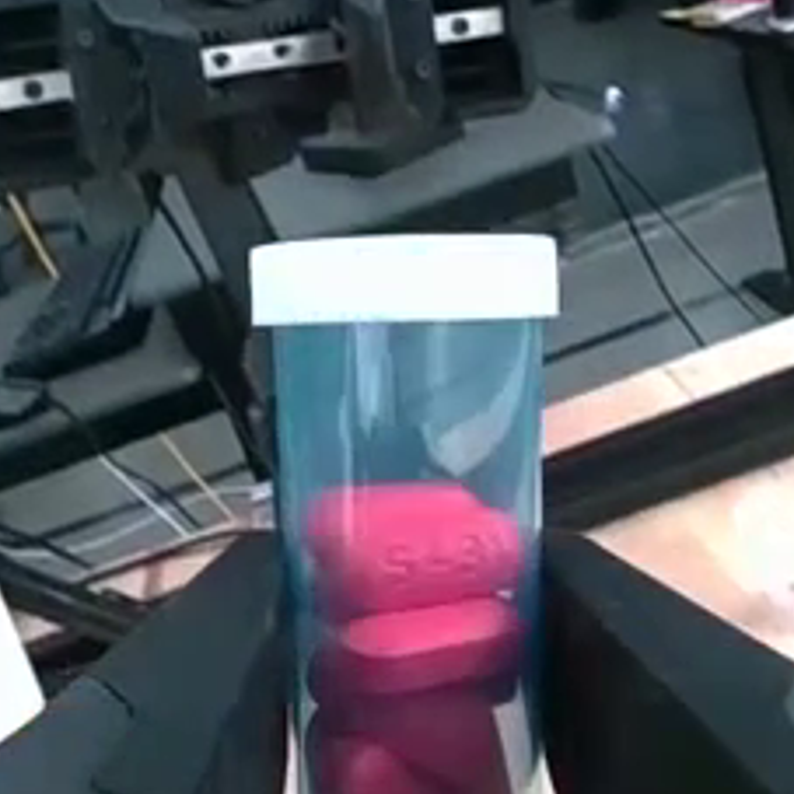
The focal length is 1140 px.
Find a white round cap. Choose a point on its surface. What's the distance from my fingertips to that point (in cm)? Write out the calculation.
Where the fingertips would meet: at (427, 573), depth ≈ 10.9 cm
White round cap: at (407, 278), depth ≈ 9.0 cm
Ahead = object depth - fingertip depth = 9.0 - 10.9 = -1.9 cm
Right of the fingertips ≈ -0.3 cm
Down from the fingertips ≈ -2.7 cm
Total distance = √(ahead² + right² + down²) = √((-1.9)² + (-0.3)² + (-2.7)²) = 3.3 cm
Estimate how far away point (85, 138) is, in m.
0.35
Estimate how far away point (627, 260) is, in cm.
342.5
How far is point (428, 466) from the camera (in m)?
0.09
